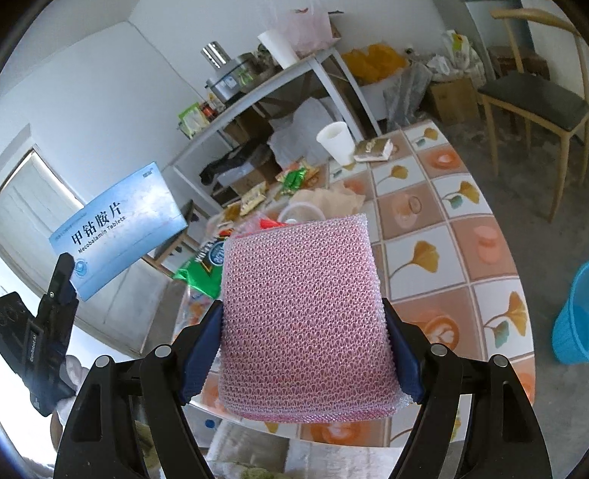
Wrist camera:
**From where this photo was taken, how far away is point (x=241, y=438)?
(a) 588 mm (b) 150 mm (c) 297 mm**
c

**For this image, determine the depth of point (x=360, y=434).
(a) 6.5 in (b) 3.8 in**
a

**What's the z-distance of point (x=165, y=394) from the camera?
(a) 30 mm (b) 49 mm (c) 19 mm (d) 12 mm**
b

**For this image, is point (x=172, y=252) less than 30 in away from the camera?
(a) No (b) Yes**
a

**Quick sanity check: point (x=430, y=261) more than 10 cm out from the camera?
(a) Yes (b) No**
a

